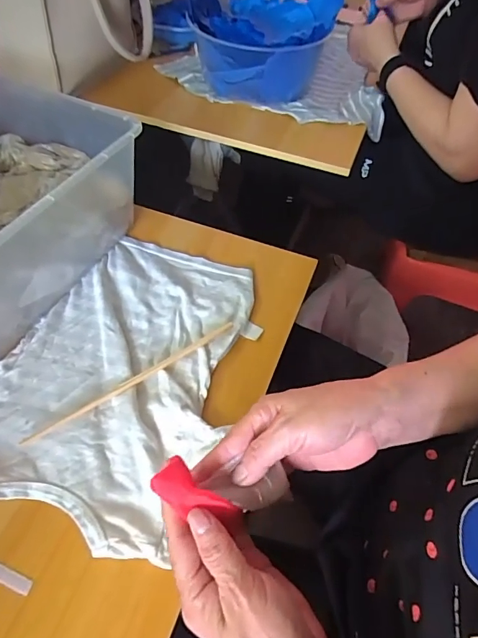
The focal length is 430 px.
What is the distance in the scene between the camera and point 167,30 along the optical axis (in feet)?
2.540

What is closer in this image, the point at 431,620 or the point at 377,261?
the point at 431,620

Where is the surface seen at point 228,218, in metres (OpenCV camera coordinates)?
(-0.025, -0.262, 1.106)

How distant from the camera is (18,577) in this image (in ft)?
1.178

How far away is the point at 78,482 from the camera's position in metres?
0.390

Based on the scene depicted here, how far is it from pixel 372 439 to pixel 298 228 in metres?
0.865

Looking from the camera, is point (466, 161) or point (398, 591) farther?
point (466, 161)

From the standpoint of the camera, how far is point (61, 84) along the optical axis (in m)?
0.644

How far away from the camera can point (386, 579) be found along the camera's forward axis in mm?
355

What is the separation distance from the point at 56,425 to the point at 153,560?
0.150m

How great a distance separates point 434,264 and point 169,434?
605 mm

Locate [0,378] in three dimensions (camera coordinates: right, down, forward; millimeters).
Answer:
(-235, 57, 443)

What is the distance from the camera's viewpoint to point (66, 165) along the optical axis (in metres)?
0.535

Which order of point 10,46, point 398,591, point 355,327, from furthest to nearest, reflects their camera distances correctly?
point 355,327, point 10,46, point 398,591

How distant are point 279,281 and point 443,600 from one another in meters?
0.346

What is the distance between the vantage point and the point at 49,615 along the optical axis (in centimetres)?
34.4

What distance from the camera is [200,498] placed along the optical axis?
301mm

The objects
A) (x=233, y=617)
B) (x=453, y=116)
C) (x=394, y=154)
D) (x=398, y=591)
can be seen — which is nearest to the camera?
(x=233, y=617)

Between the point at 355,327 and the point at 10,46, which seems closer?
the point at 10,46

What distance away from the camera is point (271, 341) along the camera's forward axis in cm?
48.3

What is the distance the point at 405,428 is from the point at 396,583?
0.119m

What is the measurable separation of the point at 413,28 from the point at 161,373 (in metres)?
0.795

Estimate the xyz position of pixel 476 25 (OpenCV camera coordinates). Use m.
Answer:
(0.333, -0.411, 0.564)
